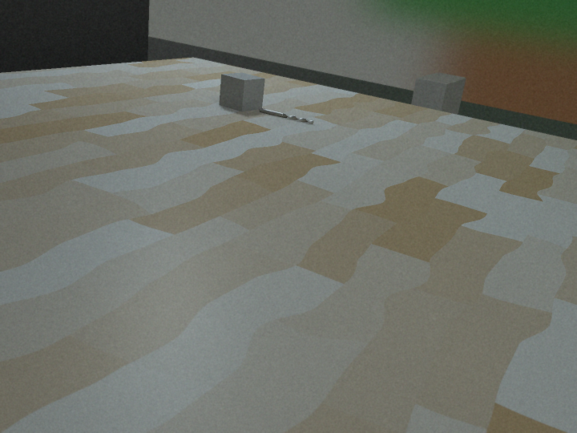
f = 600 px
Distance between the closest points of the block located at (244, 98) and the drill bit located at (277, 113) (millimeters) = 12
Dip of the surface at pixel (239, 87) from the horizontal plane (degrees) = 90
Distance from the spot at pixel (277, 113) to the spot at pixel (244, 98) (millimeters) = 48
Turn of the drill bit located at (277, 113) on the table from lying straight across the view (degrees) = 27
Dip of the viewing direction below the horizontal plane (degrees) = 22
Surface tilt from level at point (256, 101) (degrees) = 90
